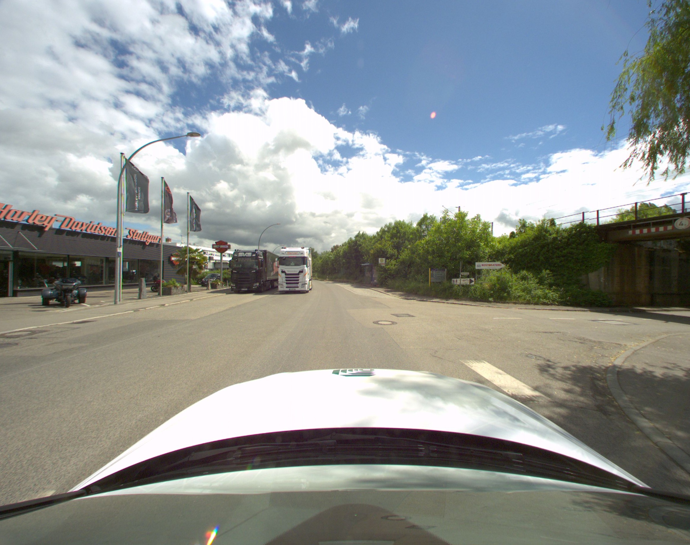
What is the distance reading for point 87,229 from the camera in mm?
18849

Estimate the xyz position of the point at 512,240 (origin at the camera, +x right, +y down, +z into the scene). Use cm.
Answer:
(1397, -258, 2219)

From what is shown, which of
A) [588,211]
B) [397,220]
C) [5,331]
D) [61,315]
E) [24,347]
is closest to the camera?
[24,347]

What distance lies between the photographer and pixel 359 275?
46.9 metres

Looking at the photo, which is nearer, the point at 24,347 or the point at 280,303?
the point at 24,347

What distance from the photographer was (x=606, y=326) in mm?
9727

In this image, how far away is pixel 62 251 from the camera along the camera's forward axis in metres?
17.5

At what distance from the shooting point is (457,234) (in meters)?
21.2

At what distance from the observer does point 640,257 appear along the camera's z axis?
18.4 meters

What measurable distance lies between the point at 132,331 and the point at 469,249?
70.0ft

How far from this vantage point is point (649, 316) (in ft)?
45.1

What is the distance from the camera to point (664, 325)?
11.1m

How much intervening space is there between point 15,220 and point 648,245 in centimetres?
4241

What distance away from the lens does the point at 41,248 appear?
16365 mm

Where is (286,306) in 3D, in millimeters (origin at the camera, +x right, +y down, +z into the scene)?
(-3053, 1718, 12488)

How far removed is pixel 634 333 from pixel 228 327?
12982 mm

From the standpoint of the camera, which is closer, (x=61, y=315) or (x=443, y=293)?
(x=61, y=315)

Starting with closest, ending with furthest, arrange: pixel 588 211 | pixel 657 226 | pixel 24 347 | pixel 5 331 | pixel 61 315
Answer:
pixel 24 347, pixel 5 331, pixel 61 315, pixel 657 226, pixel 588 211

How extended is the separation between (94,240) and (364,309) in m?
22.0

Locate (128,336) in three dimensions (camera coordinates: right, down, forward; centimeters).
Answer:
(-563, 165, 657)

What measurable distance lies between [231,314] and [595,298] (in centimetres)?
2198

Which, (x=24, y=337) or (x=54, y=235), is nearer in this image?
(x=24, y=337)

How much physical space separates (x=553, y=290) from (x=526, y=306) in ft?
11.4
